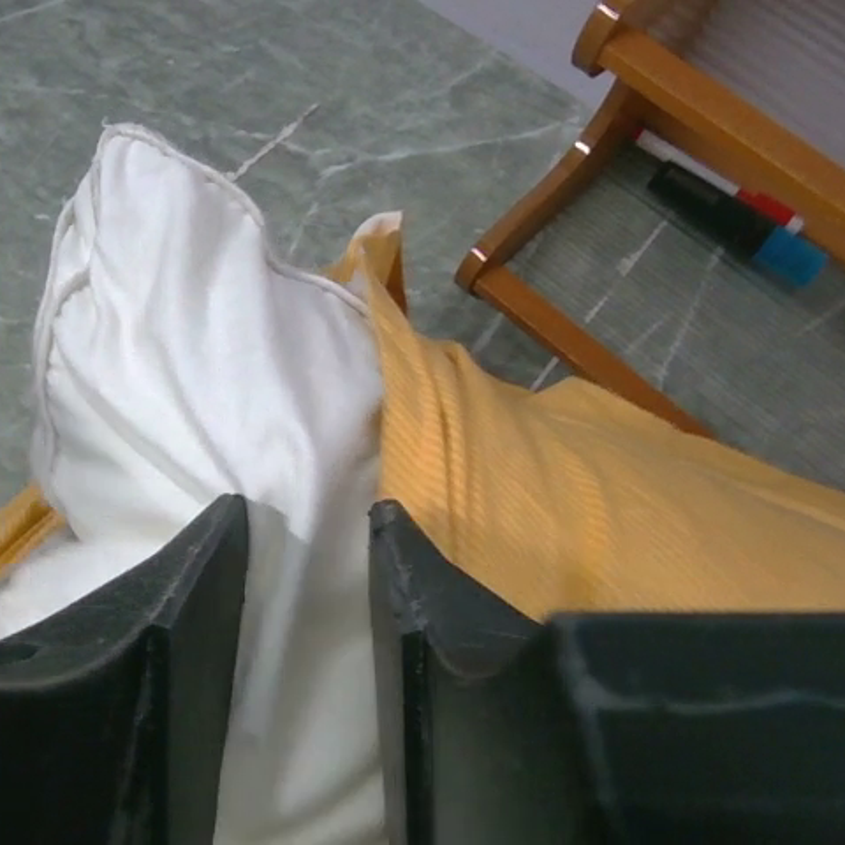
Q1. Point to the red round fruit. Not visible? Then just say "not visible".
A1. not visible

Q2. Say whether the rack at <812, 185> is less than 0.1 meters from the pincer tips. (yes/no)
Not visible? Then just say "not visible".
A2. No

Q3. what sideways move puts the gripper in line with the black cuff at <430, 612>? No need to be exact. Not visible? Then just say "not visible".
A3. not visible

